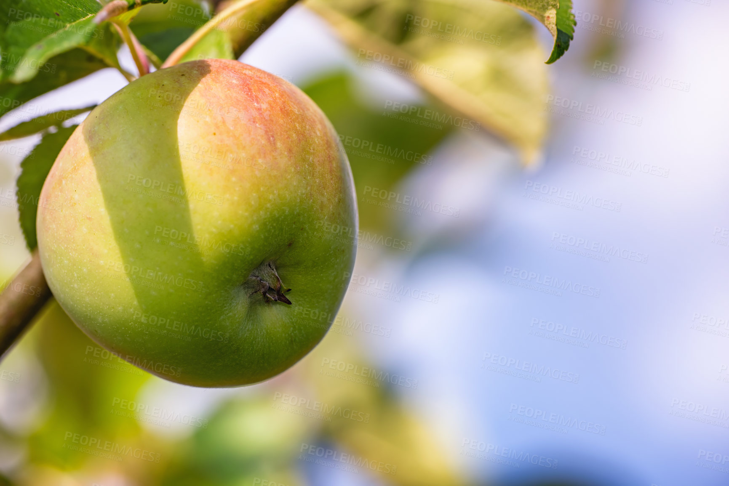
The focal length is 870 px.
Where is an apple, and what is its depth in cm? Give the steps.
Pixel: (200, 225)
Edge pixels: (189, 382), (215, 62)
Size in the image = sqrt((215 - 189)**2 + (382 - 62)**2) = 321 px
True size ~ 6.9 cm
Depth = focal length * true size / size in the image = 870 * 6.9 / 321 = 18.7 cm
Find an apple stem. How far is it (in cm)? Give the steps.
Pixel: (134, 48)
Edge pixels: (119, 22), (147, 73)
Size in the image = sqrt((147 - 119)**2 + (73 - 22)**2) = 58 px
True size ~ 1.4 cm
Depth = focal length * true size / size in the image = 870 * 1.4 / 58 = 21.0 cm
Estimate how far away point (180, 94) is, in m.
0.186
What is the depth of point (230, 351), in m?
0.194
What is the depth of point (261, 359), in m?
0.200
